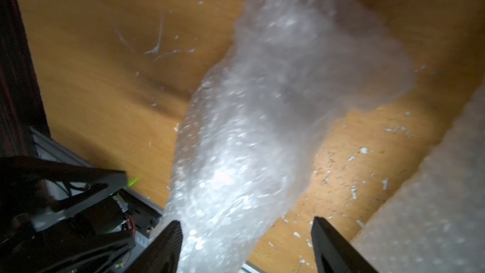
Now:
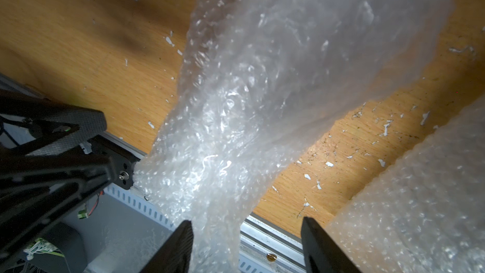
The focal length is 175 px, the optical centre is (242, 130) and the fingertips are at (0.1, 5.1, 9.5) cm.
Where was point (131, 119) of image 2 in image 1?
[154, 184]
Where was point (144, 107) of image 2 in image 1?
[163, 175]
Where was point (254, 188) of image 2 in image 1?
[233, 254]
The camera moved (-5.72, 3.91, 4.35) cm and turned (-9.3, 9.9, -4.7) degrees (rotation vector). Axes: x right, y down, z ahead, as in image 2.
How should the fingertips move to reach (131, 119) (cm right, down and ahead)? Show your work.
Same point in image 1: (154, 184)
Lens distortion: small, but non-square pixels can throw off triangulation
Depth ≈ 24.4 cm
Right of the camera ≈ -15.6 cm
Down from the camera ≈ -1.4 cm
From the fingertips = (right, down, depth) - fingertips = (-15.6, -1.4, 24.4) - (0.1, 5.1, 9.5) = (-15.7, -6.5, 14.9) cm
Between the fingers? no
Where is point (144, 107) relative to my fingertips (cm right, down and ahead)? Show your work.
Same point in image 1: (163, 175)
Lens distortion: small, but non-square pixels can throw off triangulation
Depth ≈ 23.0 cm
Right of the camera ≈ -13.0 cm
Down from the camera ≈ -2.7 cm
From the fingertips = (right, down, depth) - fingertips = (-13.0, -2.7, 23.0) - (0.1, 5.1, 9.5) = (-13.1, -7.8, 13.5) cm
Between the fingers? no
